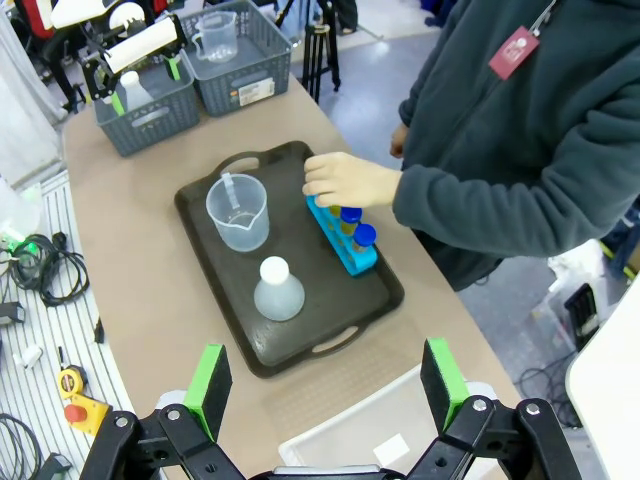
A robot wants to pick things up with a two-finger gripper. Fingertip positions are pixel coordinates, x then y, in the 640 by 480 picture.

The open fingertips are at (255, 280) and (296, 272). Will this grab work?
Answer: Yes

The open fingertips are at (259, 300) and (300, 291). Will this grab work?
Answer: No

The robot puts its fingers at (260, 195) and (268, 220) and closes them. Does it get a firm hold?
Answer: No

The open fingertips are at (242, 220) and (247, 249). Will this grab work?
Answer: Yes

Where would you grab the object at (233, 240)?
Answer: [[217, 236], [271, 221]]

